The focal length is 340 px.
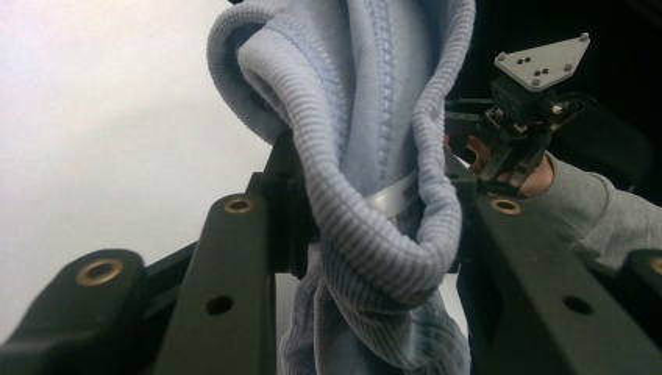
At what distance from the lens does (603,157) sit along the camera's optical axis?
1.05m

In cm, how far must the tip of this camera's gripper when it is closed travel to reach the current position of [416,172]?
2.6

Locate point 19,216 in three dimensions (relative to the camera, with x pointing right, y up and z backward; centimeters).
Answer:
(-17.2, -1.6, -18.5)

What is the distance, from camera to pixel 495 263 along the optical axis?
6.8cm

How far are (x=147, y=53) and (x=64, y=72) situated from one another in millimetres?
82

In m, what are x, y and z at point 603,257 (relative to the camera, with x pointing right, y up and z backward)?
(0.268, -0.068, -0.331)

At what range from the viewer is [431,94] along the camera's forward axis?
9.1 centimetres

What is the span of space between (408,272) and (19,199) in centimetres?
22.8

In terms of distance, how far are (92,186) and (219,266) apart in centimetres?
20.5

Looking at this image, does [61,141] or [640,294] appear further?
[61,141]

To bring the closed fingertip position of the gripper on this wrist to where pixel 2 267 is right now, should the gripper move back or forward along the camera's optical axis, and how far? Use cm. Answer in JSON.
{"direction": "forward", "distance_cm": 5.9}

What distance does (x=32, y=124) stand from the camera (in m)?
0.23

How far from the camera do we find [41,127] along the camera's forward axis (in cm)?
22.8

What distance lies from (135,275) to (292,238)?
0.04 meters

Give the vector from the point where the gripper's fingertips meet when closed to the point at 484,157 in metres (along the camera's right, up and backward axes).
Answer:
(0.143, 0.025, -0.218)

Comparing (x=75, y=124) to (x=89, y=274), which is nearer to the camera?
(x=89, y=274)

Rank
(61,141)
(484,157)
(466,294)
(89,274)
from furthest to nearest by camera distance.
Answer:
(484,157) > (61,141) > (466,294) > (89,274)

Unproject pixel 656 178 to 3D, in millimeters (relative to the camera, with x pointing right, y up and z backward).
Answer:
(1070, 29, -1107)

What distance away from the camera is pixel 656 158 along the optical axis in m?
1.06

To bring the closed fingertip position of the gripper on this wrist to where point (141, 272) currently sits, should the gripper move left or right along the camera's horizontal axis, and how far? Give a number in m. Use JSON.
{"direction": "left", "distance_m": 0.040}

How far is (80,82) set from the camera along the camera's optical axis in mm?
270

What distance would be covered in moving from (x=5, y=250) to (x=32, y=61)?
17.2cm

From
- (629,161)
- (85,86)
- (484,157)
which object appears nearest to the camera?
(85,86)

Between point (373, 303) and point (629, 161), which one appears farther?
point (629, 161)

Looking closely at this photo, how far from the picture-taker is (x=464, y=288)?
86 millimetres

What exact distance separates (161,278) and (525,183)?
31.7cm

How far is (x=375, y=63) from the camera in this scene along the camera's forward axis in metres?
0.09
